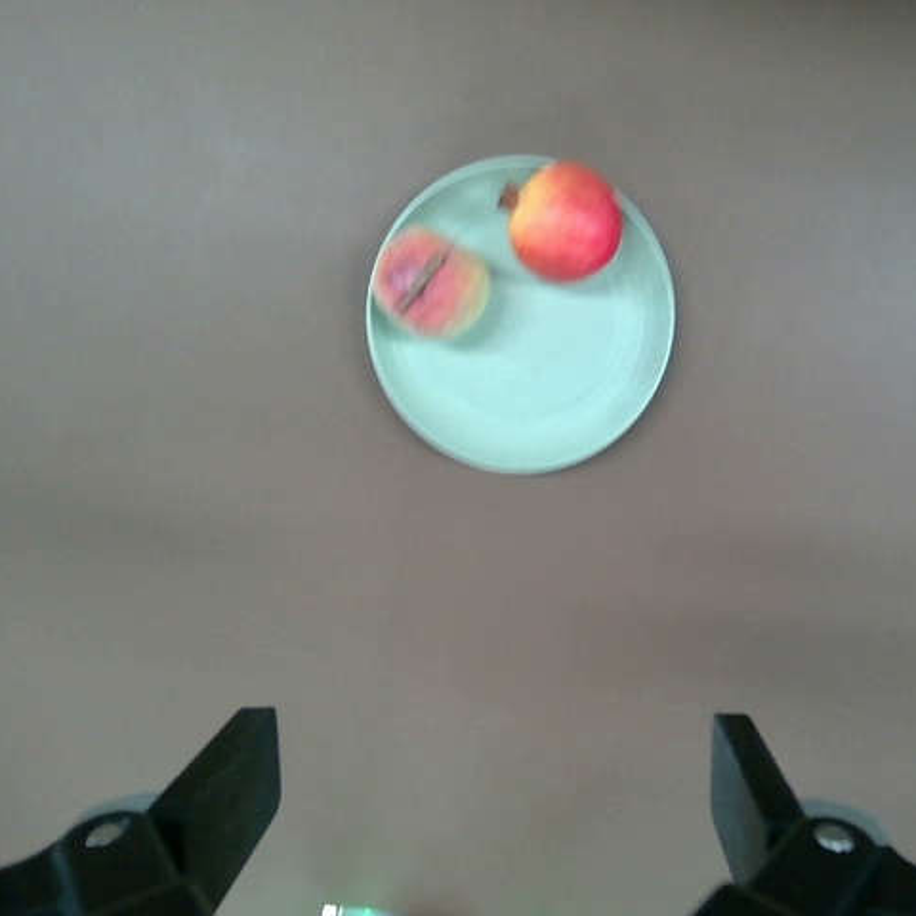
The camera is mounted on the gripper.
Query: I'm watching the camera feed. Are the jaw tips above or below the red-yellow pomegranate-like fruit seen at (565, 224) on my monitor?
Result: below
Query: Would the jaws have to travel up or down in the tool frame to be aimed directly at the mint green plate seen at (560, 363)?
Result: up
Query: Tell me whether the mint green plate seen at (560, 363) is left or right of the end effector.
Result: right
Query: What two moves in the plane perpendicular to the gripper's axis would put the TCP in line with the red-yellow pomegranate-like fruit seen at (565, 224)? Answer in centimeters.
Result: 2.4 centimeters to the right and 17.8 centimeters up
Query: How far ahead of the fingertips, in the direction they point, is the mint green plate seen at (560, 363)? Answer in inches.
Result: 16.5 inches
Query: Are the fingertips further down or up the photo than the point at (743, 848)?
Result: up
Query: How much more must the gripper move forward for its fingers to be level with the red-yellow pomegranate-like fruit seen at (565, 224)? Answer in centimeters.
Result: 34.9 centimeters
